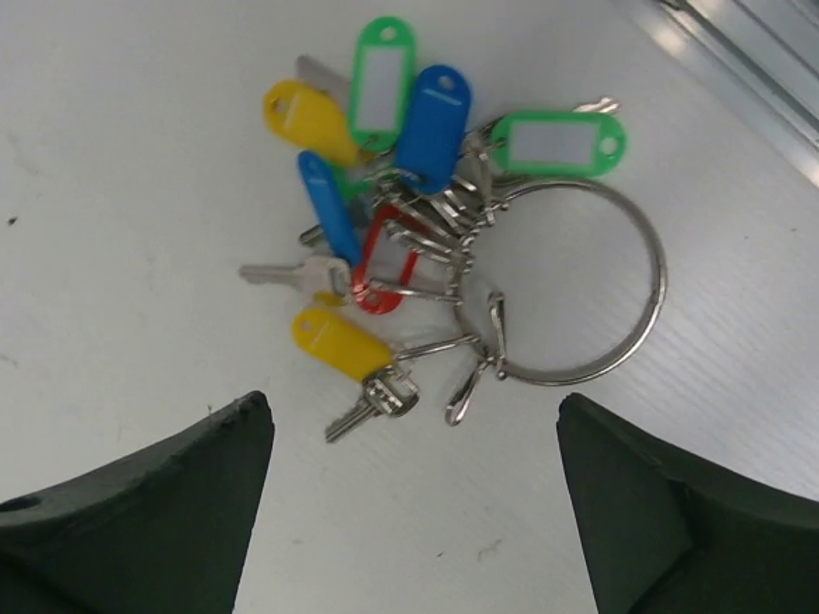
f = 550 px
Direction to move the gripper sideways, away from the long yellow tag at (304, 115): right.
Considering only the image's vertical axis, the way the long yellow tag lies from the red-tagged key is up.
Horizontal side of the red-tagged key where the fingertips appear: right
